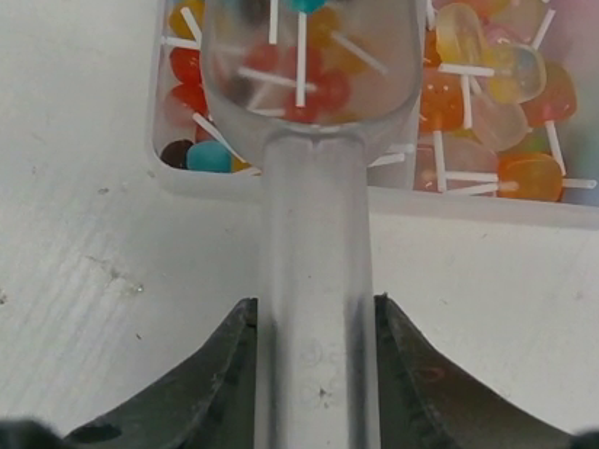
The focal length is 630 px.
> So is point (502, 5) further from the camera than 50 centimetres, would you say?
nope
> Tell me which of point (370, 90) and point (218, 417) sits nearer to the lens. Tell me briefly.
Point (218, 417), by the look of it.
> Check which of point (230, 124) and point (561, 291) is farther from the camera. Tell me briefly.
Point (561, 291), by depth.
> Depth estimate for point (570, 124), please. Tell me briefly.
That's 21.4 centimetres.
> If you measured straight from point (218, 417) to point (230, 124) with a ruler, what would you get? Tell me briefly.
~9.6 centimetres
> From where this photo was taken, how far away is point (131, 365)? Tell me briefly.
Point (131, 365) sits about 20.8 centimetres away.
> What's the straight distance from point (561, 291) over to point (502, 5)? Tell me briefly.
~11.0 centimetres
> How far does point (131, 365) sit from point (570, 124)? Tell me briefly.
~17.0 centimetres
